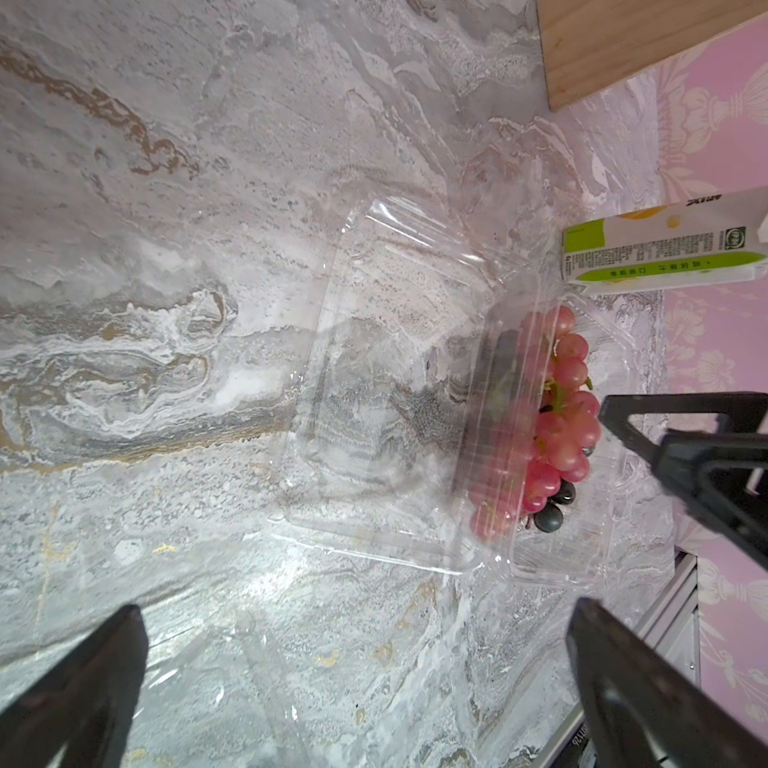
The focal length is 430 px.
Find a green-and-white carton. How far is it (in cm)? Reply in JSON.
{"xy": [681, 251], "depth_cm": 29.3}
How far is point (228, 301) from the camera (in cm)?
19.8
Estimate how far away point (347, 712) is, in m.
0.25
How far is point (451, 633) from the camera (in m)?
0.30
